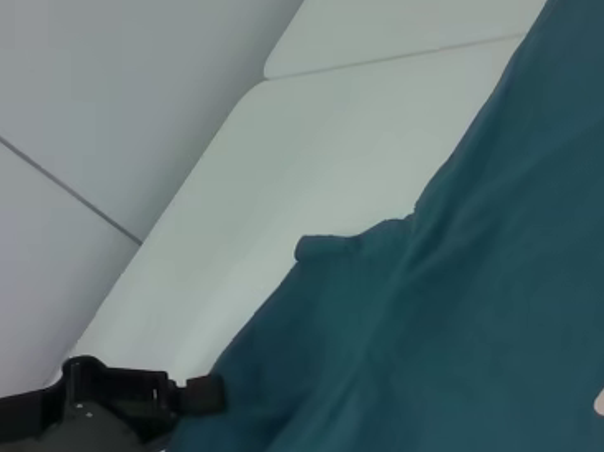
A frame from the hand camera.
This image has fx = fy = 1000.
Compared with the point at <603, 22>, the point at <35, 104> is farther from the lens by 0.285m.
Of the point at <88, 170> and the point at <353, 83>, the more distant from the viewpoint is the point at <88, 170>.
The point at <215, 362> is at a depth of 0.628m.
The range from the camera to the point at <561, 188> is 0.478m.
